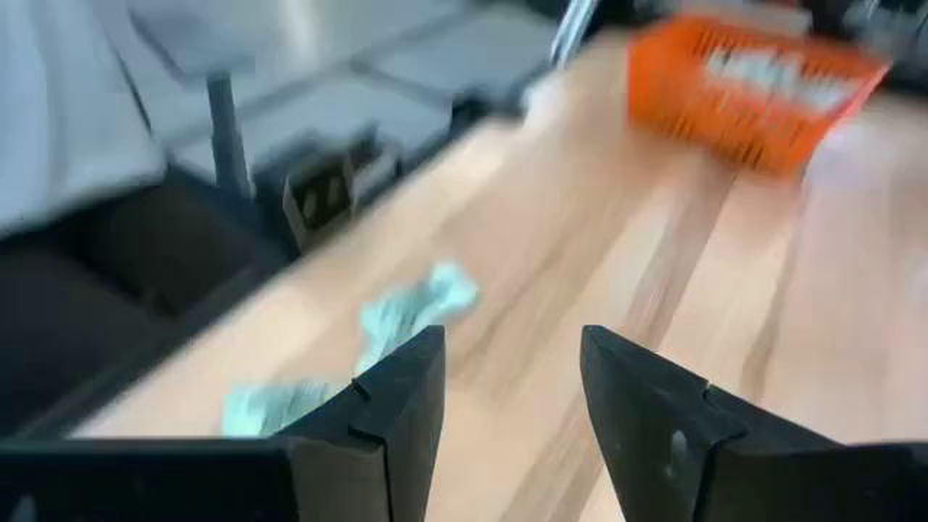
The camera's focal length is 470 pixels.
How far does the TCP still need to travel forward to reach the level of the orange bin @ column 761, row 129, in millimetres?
Roughly 227 millimetres.

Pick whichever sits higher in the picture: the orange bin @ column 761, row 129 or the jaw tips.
The orange bin @ column 761, row 129.

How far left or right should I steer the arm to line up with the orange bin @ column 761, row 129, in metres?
Right by 0.186 metres.

